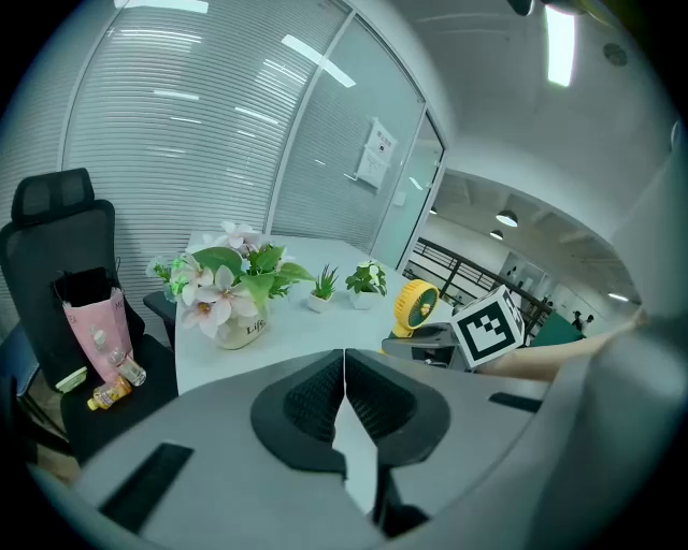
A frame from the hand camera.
[request] Taking depth into account, what's the distance between the fan seen at [414, 307] and pixel [475, 283]? Answer in inches.
[reply] 115.3 in.
[request] Am I right that pixel [459, 155] is closer to the camera than the fan seen at [414, 307], or not? (Y/N)
[reply] N.
[request] What distance is pixel [409, 222] from the camera at? Answer in inches.
[reply] 80.3 in.
[request] Need to know how much deeper pixel [479, 194] is than pixel [475, 283]. Answer in inches.
[reply] 29.0 in.
